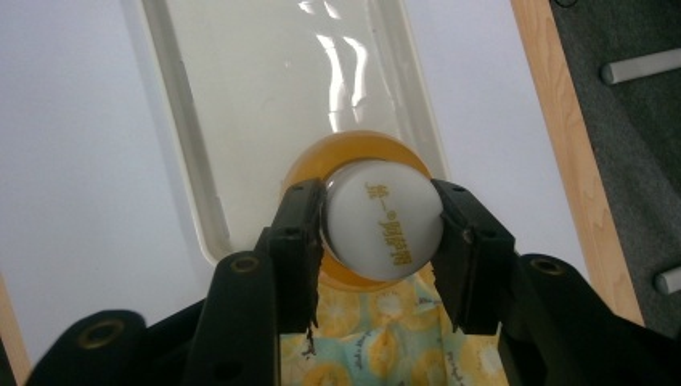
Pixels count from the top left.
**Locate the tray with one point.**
[243, 121]

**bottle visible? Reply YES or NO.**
YES

